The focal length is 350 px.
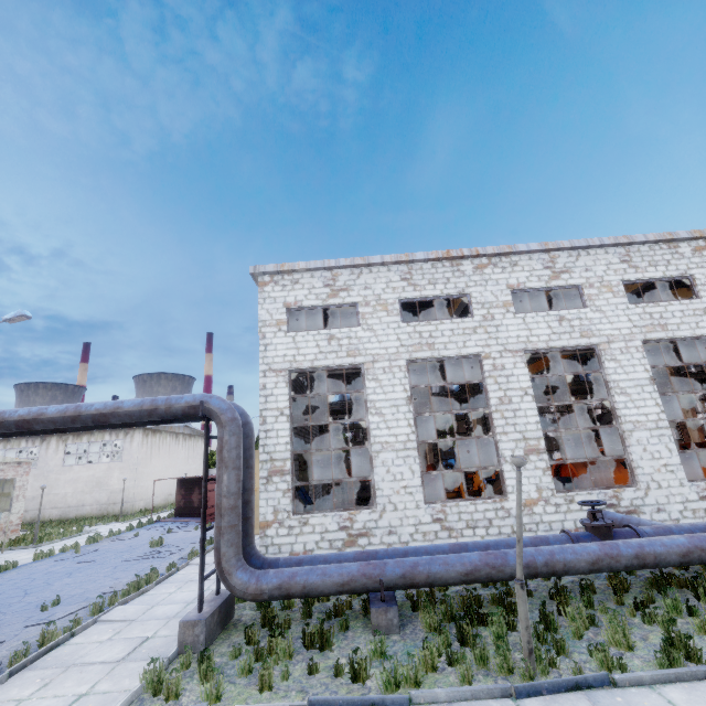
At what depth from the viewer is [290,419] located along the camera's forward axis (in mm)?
13023

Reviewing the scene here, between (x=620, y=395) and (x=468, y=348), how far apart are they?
5665 mm

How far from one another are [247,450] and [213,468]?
62594 mm

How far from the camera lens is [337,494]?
29203 millimetres

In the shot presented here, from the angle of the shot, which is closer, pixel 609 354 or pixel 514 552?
pixel 514 552

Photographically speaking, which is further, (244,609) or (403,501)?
(403,501)

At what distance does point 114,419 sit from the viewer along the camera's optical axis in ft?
28.3

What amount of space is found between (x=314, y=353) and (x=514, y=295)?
12.1m

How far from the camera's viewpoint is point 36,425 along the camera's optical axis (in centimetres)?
862

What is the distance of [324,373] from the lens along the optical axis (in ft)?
47.3

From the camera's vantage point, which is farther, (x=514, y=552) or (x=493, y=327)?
(x=493, y=327)

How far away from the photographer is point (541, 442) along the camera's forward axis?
12477mm

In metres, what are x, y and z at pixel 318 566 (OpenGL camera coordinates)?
(-0.77, -4.71, -7.79)

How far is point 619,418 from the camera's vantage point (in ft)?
41.8

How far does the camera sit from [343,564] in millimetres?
7797

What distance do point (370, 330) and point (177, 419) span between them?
739 cm

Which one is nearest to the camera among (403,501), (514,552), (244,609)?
(514,552)

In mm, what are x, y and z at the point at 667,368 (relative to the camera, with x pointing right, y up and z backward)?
(28160, -1430, -31562)

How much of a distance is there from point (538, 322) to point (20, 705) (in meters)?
16.6

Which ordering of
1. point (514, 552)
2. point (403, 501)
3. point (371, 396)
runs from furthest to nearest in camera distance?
point (371, 396) > point (403, 501) > point (514, 552)

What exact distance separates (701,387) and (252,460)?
1525 inches

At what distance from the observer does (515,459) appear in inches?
245

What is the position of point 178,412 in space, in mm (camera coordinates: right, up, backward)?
(-4268, -1441, -8617)
